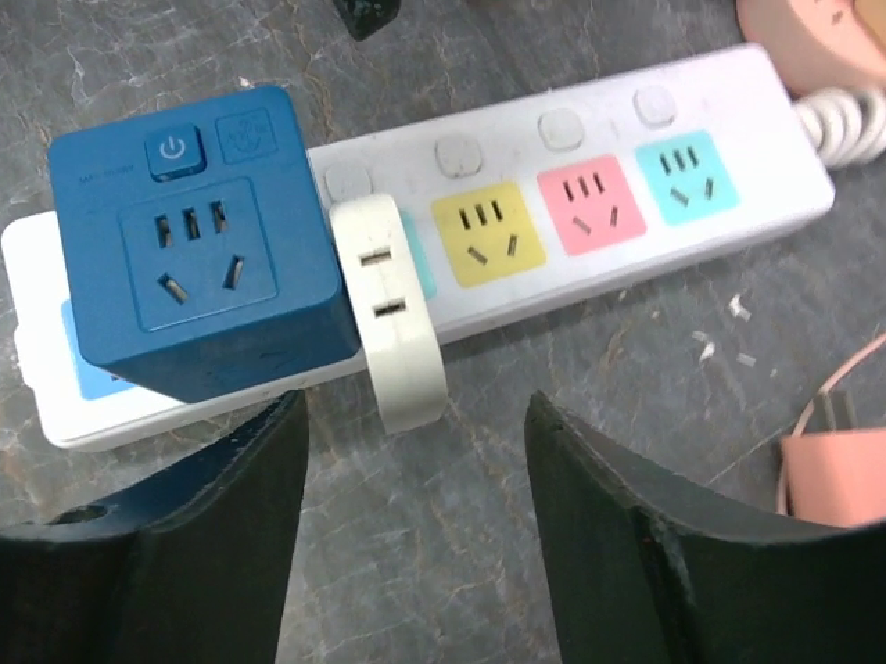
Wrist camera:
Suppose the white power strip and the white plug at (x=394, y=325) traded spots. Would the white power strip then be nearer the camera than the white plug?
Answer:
yes
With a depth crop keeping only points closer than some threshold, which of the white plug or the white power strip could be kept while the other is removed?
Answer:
the white plug
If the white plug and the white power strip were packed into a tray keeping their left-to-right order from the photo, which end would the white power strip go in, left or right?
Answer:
right
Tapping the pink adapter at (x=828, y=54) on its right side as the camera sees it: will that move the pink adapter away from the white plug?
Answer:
no
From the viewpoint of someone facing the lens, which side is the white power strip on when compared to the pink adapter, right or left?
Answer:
right
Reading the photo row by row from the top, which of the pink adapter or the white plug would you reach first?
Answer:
the pink adapter
